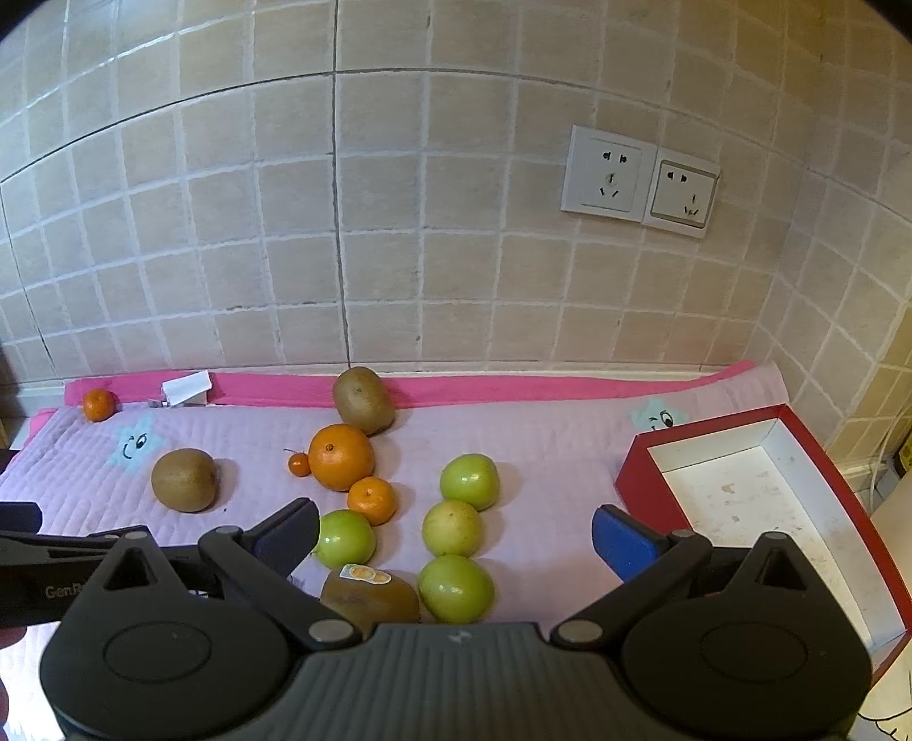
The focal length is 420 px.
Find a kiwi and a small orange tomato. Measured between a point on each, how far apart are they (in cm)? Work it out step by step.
Kiwi: at (365, 407), depth ≈ 40.0 cm
Small orange tomato: at (299, 467), depth ≈ 36.9 cm
Offset across the image ≈ 8.0 cm
Depth offset = 40.0 - 36.9 = 3.1 cm
Straight-line distance = √(offset across the image² + depth offset²) = √(8.0² + 3.1²) = 8.6 cm
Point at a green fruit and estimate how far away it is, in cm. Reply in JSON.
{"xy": [454, 587], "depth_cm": 28.4}
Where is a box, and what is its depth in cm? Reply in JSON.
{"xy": [736, 477], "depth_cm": 39.3}
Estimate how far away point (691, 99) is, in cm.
27.7
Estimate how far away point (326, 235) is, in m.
0.359
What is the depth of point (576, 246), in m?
0.388
